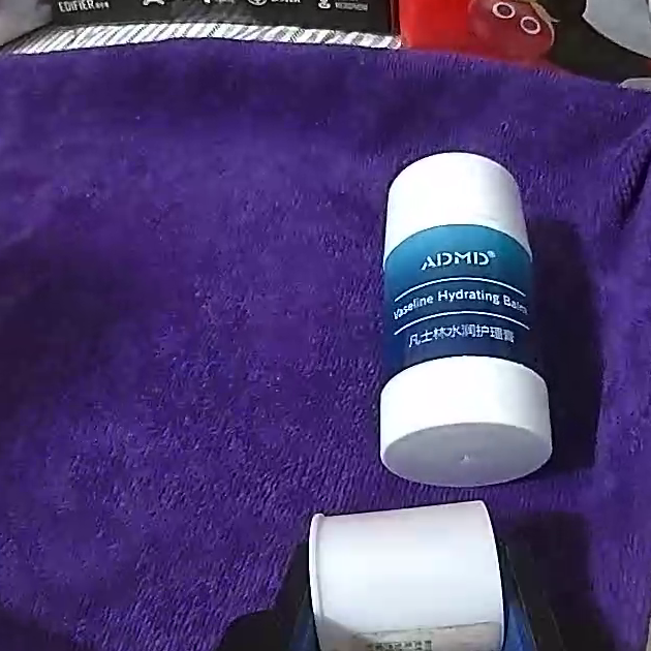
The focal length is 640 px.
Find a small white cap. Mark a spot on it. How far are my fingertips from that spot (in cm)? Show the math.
Where the fingertips would meet: pixel (419, 577), depth: about 12.9 cm
Small white cap: pixel (454, 185), depth: about 14.5 cm
Forward = object depth - fingertip depth = 14.5 - 12.9 = 1.6 cm
Right of the fingertips: about 0.8 cm
Down from the fingertips: about -8.8 cm
Distance = sqrt(forward^2 + right^2 + down^2) = sqrt(1.6^2 + 0.8^2 + (-8.8)^2) = 9.0 cm
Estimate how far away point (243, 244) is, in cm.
18.5
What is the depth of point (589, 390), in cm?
15.6
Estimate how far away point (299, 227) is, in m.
0.19
